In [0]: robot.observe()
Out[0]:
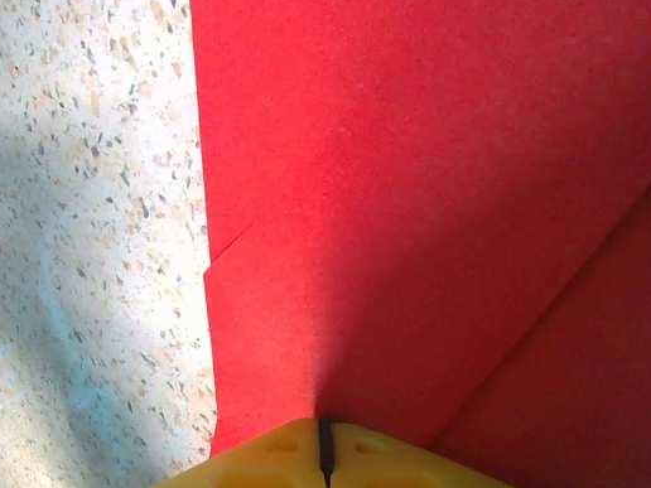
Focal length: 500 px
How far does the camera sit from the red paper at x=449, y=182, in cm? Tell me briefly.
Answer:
6.5 centimeters.
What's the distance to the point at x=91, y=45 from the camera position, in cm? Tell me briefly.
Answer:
Depth: 10.6 centimeters.
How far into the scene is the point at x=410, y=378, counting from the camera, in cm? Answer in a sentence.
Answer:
I'd say 7.7 centimeters.
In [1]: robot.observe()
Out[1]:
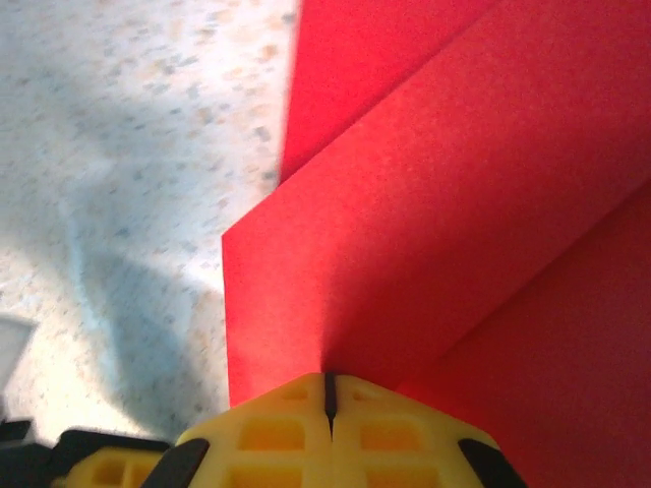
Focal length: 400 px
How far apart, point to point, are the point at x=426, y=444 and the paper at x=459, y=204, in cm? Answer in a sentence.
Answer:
It's about 3.8 centimeters.
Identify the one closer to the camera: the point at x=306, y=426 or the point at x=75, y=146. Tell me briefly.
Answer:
Closer: the point at x=306, y=426
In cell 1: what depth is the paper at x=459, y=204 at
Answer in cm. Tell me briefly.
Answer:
Estimated at 6.5 centimeters.
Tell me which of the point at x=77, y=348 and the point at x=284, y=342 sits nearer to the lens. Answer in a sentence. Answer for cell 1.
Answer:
The point at x=284, y=342 is closer.
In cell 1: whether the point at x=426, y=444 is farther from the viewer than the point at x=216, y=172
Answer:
No
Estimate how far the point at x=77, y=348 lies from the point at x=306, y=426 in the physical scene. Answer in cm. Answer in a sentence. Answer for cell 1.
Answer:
It comes to 19.9 centimeters.
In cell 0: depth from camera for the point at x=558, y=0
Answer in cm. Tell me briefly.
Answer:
5.2 centimeters.
